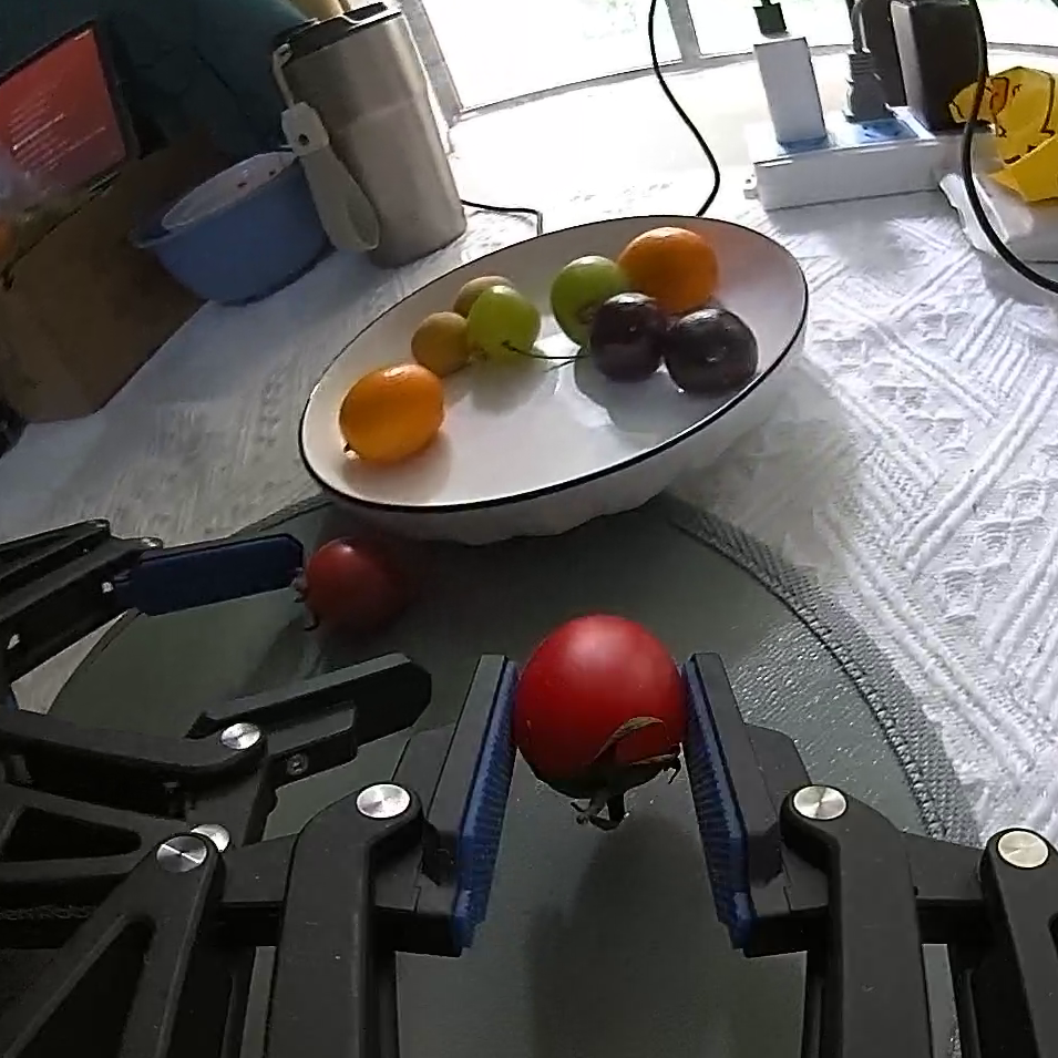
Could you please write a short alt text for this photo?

A robotic gripper holds a red tomato in front of a white dish of fruit.

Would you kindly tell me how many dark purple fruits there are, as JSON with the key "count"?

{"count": 2}

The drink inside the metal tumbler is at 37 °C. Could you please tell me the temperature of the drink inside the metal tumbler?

The drink inside the metal tumbler is at 37 °C.

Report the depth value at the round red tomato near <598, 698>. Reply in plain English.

I'd say 10.4 cm.

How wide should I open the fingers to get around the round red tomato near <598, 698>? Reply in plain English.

Approximately 3.1 cm.

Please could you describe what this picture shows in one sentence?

Black robotic grippers with blue pads work over a dark mat on a white-clothed table, one of them holding a red tomato, with a white dish of assorted fruit, a metal tumbler, a blue bowl and a power strip behind.

